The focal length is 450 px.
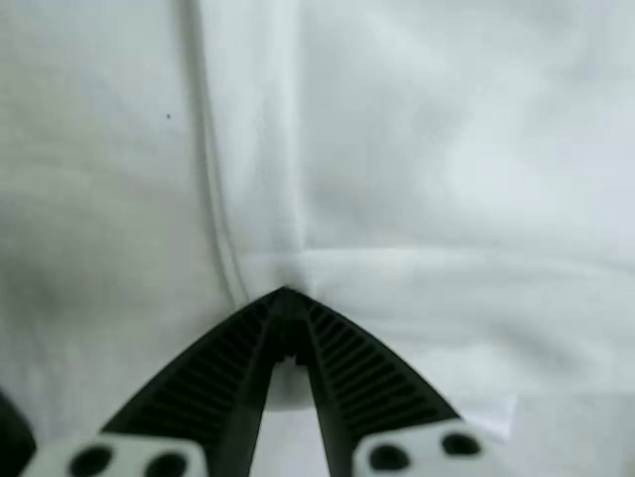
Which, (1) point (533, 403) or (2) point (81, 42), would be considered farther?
(1) point (533, 403)

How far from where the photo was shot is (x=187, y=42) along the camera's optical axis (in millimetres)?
105

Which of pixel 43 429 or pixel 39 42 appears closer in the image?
pixel 39 42

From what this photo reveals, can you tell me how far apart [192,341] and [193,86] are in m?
0.07

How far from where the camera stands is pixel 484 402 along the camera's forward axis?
16.6cm

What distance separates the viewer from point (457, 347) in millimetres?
160

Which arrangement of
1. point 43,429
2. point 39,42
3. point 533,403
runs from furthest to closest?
1. point 533,403
2. point 43,429
3. point 39,42

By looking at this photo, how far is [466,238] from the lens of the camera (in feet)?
0.48

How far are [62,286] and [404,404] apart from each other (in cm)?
9.4

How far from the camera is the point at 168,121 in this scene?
0.11 metres

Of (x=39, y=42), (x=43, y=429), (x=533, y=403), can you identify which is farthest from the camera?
(x=533, y=403)

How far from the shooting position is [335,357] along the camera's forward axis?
0.373 feet

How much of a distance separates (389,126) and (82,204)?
0.286 ft

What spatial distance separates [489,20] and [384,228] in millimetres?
64

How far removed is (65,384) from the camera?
0.425 ft

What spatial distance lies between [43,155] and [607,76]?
16.2 centimetres

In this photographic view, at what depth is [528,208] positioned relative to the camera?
0.15 metres

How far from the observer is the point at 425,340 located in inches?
6.21

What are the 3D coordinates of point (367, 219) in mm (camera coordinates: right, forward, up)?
(16, 142, 6)

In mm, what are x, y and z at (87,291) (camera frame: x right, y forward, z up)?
(-62, 122, -14)

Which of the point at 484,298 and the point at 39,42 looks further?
the point at 484,298

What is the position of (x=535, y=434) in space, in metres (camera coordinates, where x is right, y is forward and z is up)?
(0.084, 0.174, -0.075)

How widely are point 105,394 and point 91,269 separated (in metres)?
0.04
